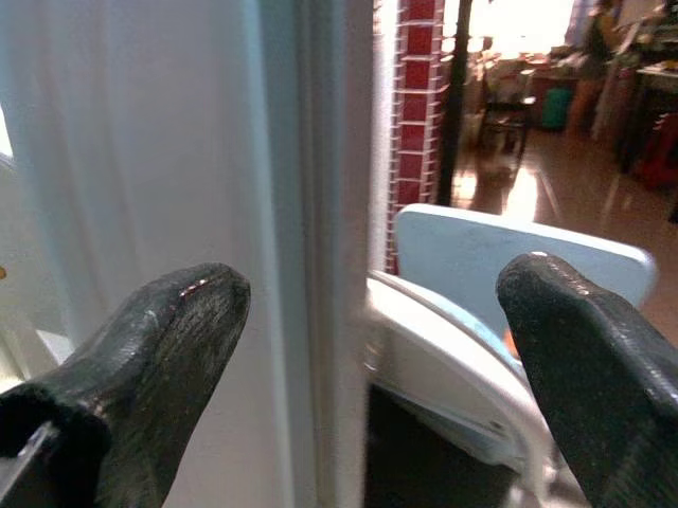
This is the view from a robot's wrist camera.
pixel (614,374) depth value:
6.3 cm
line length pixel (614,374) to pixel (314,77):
11.9 cm
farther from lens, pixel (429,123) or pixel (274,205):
Pixel (429,123)
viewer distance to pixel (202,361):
7.8 cm
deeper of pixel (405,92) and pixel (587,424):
Pixel (405,92)
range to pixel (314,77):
14.1 cm
